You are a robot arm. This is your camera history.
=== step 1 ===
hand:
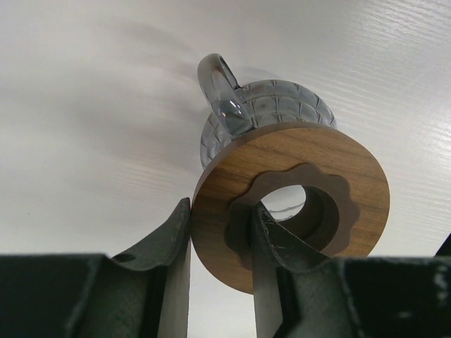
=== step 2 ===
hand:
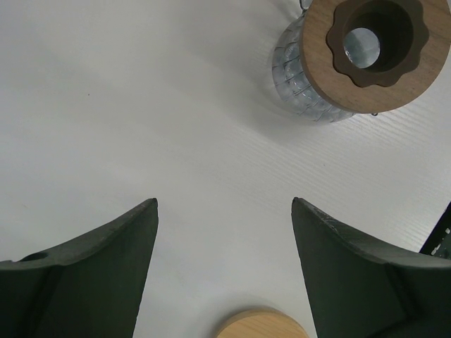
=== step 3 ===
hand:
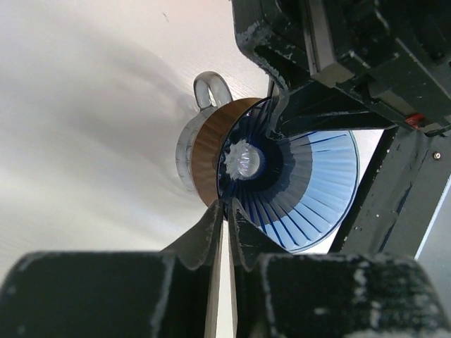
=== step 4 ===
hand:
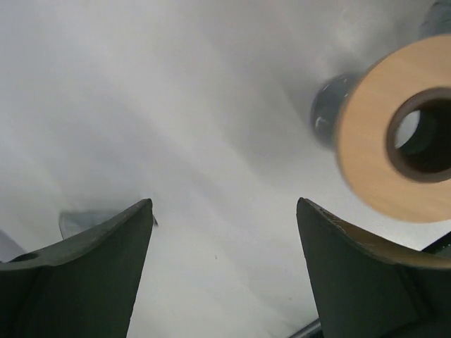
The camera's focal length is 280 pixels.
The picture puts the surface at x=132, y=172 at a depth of 337 mm.
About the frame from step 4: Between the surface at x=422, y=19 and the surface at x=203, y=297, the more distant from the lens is the surface at x=203, y=297.
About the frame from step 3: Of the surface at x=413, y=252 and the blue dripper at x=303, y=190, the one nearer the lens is the blue dripper at x=303, y=190.
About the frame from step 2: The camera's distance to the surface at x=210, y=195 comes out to 305 mm.
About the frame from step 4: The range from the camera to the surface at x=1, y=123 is 329 mm.
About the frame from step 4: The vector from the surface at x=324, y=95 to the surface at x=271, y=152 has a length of 84 mm.
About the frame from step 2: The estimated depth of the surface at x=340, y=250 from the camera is 87 mm.
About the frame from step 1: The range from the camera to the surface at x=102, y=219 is 278 mm.
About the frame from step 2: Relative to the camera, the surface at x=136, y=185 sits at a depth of 305 mm.
